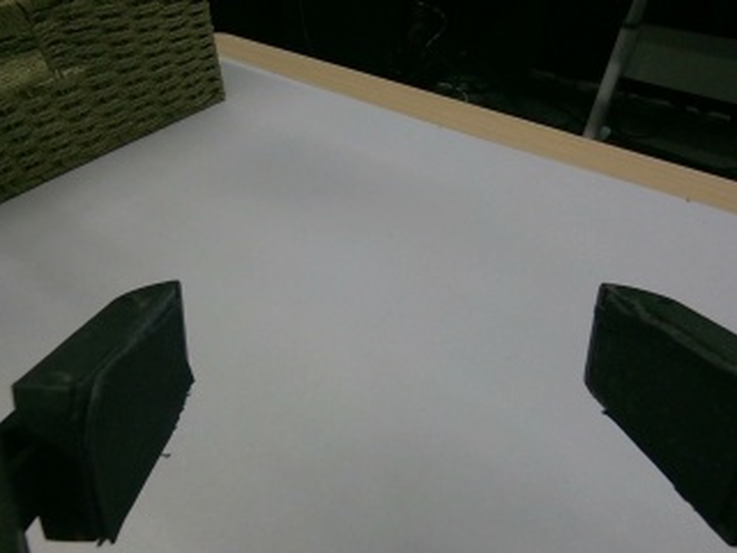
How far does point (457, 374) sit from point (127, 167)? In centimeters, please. 29.9 cm.
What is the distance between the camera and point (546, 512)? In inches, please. 8.1 in.
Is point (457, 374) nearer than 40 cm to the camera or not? Yes.
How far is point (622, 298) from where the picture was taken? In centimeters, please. 8.8 cm.
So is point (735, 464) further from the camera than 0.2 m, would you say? No.
